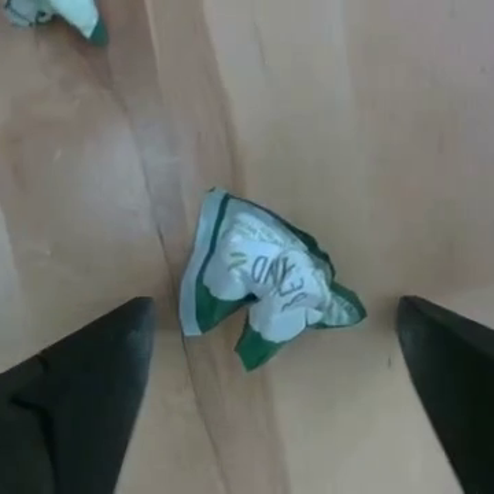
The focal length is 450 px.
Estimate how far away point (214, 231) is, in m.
0.103
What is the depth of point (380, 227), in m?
0.108
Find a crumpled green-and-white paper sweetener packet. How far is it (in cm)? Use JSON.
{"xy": [265, 279], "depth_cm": 9.8}
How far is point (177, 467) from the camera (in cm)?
11.6
